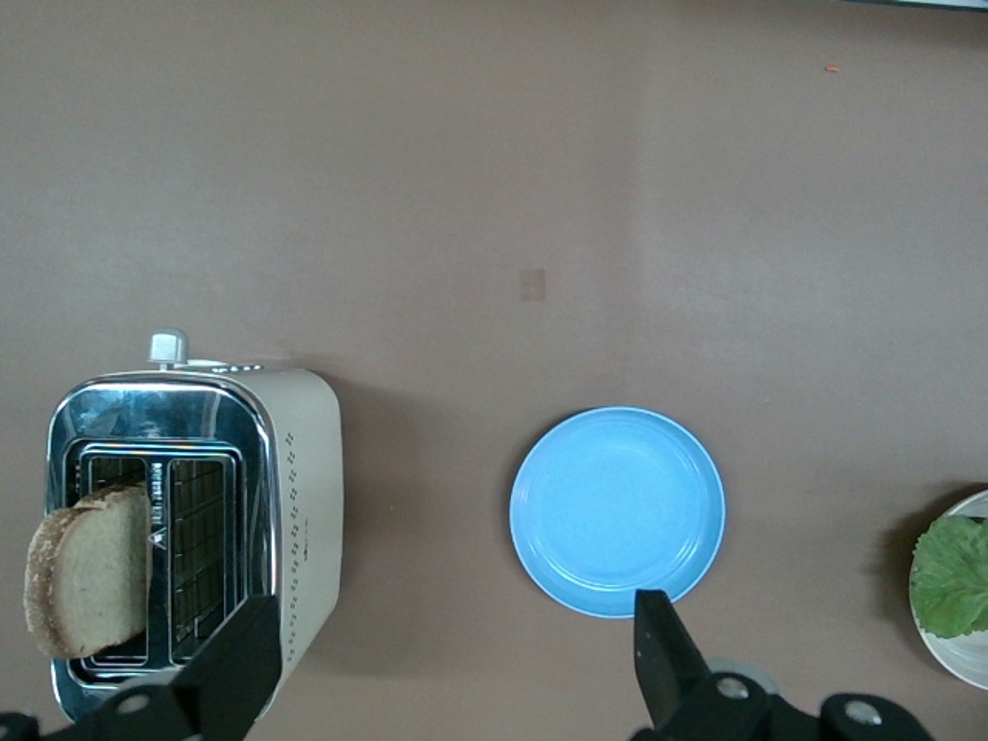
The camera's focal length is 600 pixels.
The arm's lateral step to align the jaws with the slice at pixel x=87, y=554 is 24.6 cm to the left.
In the photo, the blue plate at pixel x=619, y=493 is found to the right of the gripper.
With respect to the fingers, the toaster at pixel x=232, y=448 is located on the left.
Counting only the direction the gripper points, the toaster at pixel x=232, y=448 is ahead of the jaw tips by 22.5 cm.
Looking through the camera, the slice at pixel x=87, y=554 is about 36.9 cm away.
